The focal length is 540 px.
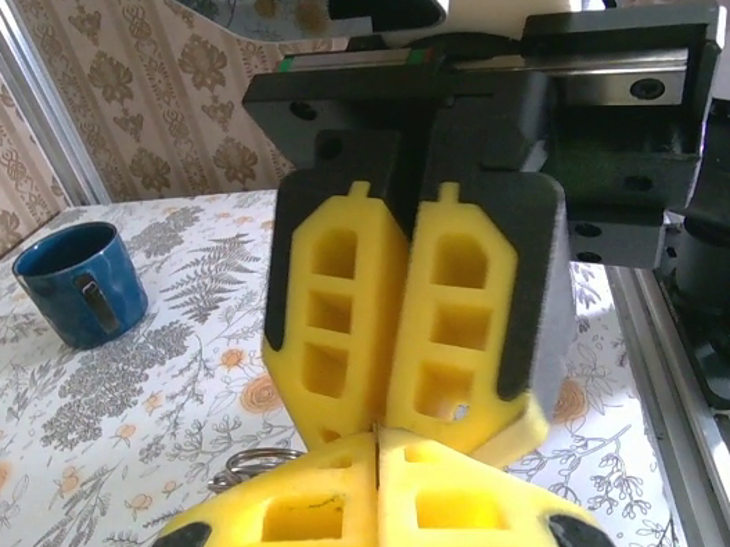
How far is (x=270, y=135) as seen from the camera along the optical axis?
134mm

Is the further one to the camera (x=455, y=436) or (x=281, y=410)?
(x=281, y=410)

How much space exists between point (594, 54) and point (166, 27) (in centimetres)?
68.4

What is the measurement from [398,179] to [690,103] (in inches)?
2.31

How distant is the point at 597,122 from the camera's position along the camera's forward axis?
11.4 cm

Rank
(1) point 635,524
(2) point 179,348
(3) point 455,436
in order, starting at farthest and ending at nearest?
(2) point 179,348, (1) point 635,524, (3) point 455,436

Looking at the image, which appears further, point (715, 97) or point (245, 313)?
point (245, 313)

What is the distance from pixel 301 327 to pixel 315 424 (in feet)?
0.064

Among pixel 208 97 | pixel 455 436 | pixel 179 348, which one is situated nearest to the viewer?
pixel 455 436

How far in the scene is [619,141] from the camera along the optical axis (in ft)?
0.365

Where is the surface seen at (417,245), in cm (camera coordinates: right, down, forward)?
(1.0, -0.5, 10.4)

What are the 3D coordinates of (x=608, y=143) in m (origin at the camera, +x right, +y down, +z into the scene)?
(0.051, -0.027, 0.112)

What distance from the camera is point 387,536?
61 mm

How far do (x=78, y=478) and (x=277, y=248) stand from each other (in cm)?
34.1

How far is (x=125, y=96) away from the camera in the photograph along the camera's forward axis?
2.404 feet

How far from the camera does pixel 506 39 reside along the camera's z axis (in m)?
0.115

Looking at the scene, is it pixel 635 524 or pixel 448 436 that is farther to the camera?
pixel 635 524

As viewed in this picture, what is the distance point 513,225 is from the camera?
0.313ft

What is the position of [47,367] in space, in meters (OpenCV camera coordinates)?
(-0.281, 0.083, 0.478)

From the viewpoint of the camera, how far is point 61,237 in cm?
50.2

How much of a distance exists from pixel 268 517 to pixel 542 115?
8.3 cm

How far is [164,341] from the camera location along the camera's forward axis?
479 millimetres

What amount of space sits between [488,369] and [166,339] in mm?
435
